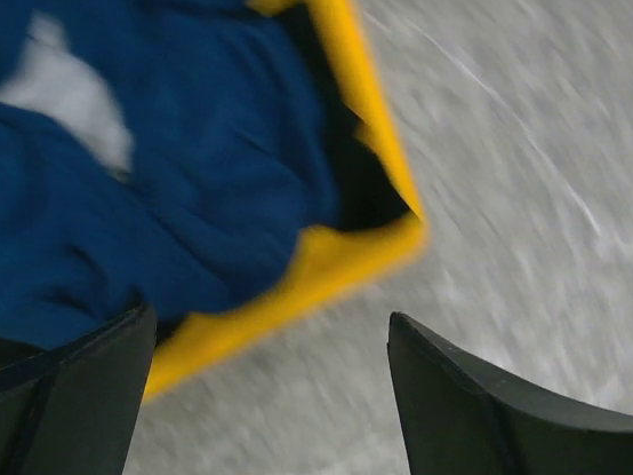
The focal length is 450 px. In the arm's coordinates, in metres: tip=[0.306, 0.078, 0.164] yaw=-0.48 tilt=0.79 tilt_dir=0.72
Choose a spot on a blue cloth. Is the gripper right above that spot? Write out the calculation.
Blue cloth: pixel (42, 247)
Going straight down, the gripper lands at: (216, 272)
Offset right in the image ≈ -0.081 m
Offset up in the image ≈ 0.017 m
Image right, in the arm's axes = (cos(yaw), sin(yaw)) = (cos(-0.48), sin(-0.48)) = (0.887, -0.462)
Image up, in the arm's axes = (-sin(yaw), cos(yaw)) = (0.462, 0.887)
Move = offset right × image right + offset up × image up = -0.081 × (0.887, -0.462) + 0.017 × (0.462, 0.887) = (-0.064, 0.053) m
New position = tip + move = (0.306, 0.078) + (-0.064, 0.053) = (0.242, 0.131) m
Distance to move = √((-0.064)² + 0.053²) = 0.083 m
Lined up (within 0.02 m)? 0.083 ≥ 0.02, so no
